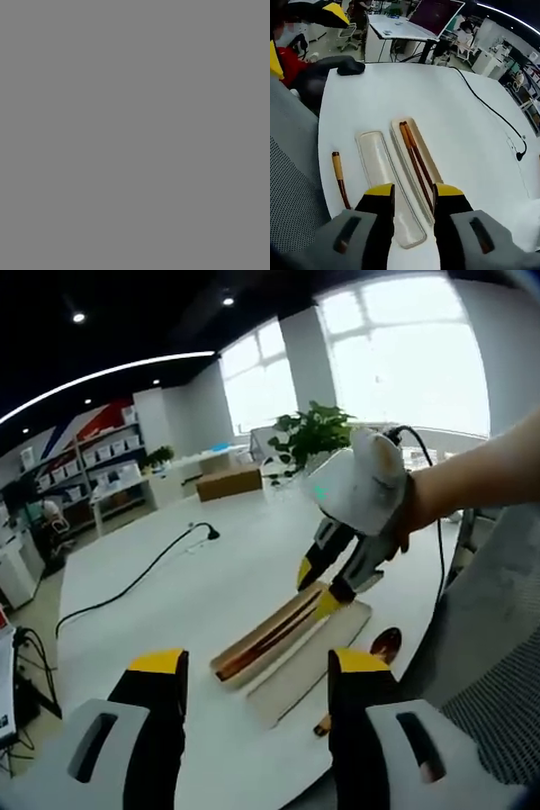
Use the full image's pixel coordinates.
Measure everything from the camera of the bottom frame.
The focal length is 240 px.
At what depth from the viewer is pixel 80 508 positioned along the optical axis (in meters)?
4.158

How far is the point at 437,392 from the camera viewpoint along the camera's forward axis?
1518 millimetres

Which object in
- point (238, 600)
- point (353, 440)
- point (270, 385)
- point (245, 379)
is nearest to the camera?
point (353, 440)

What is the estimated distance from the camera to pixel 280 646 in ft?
1.079

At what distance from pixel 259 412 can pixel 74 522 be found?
4720 mm

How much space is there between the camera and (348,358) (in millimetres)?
2035

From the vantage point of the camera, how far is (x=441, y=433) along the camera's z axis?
1.678 metres

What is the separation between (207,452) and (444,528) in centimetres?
355.7

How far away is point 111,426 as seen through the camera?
4220 mm

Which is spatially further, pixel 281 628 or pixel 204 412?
pixel 204 412

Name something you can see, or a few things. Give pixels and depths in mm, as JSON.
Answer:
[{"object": "table", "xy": [162, 608], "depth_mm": 451}, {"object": "chopsticks", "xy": [269, 639], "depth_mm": 341}, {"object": "leafy green plant", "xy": [314, 433], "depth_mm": 980}]

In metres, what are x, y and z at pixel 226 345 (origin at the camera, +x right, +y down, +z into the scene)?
(-0.813, -3.767, 3.422)

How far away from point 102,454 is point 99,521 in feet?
8.358

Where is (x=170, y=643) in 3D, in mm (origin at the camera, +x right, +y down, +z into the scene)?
(-173, 182, 362)

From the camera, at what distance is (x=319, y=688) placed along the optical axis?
25.9 cm

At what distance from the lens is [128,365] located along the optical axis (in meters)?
2.925

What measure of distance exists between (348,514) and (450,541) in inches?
19.49

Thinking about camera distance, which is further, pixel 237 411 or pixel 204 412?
pixel 204 412
